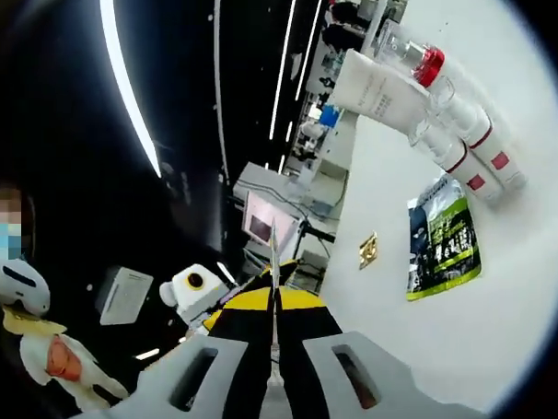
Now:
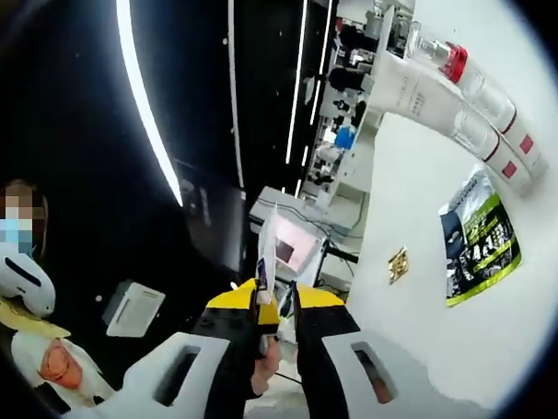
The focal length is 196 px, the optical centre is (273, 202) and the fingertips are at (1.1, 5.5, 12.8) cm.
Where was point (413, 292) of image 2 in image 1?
[379, 280]
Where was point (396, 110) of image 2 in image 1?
[358, 110]
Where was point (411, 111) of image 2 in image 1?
[373, 112]
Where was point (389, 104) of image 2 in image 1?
[351, 103]
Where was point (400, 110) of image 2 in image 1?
[362, 110]
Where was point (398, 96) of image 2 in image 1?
[361, 95]
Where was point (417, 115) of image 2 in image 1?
[380, 116]
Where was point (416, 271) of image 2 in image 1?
[383, 259]
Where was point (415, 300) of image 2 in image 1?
[380, 289]
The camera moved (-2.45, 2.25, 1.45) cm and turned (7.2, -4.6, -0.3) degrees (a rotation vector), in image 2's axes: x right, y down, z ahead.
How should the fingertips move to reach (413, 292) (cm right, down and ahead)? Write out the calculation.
Match in image 1: (379, 280)
Lens distortion: too large to triangulate
Estimated depth: about 22.7 cm
Right of the camera: about 22.4 cm
Down from the camera: about 14.3 cm
From the fingertips = (right, down, depth) - fingertips = (22.4, 14.3, 22.7) - (1.1, 5.5, 12.8) = (21.3, 8.8, 9.9) cm
Between the fingers? no
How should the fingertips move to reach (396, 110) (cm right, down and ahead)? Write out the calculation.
Match in image 1: (358, 110)
Lens distortion: too large to triangulate
Estimated depth: about 14.6 cm
Right of the camera: about 11.9 cm
Down from the camera: about -8.9 cm
From the fingertips = (right, down, depth) - fingertips = (11.9, -8.9, 14.6) - (1.1, 5.5, 12.8) = (10.8, -14.4, 1.8) cm
Between the fingers? no
